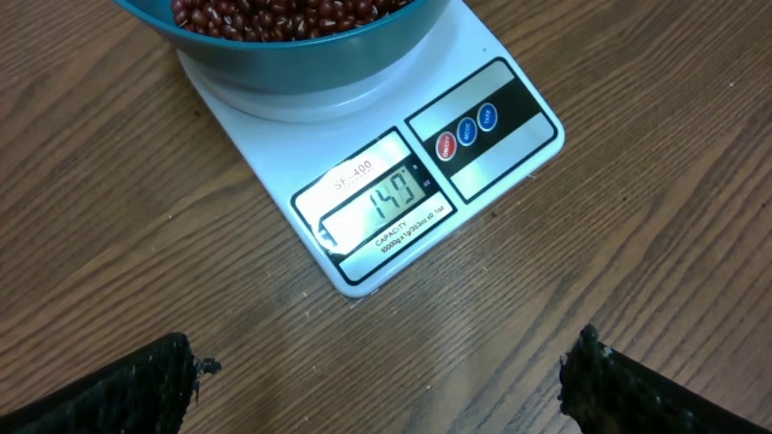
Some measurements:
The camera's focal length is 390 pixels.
Give your best guess for how wide the display located at (395, 193) is.
Answer: 0.020 metres
The display located at (395, 193) — depth?
(A) 0.506 metres
(B) 0.321 metres
(C) 0.204 metres
Answer: (C) 0.204 metres
How long is the display located at (395, 193) physically?
(A) 0.222 metres
(B) 0.052 metres
(C) 0.108 metres
Answer: (B) 0.052 metres
The bowl or the scale, which one's closer?
(A) the bowl
(B) the scale
Answer: (A) the bowl
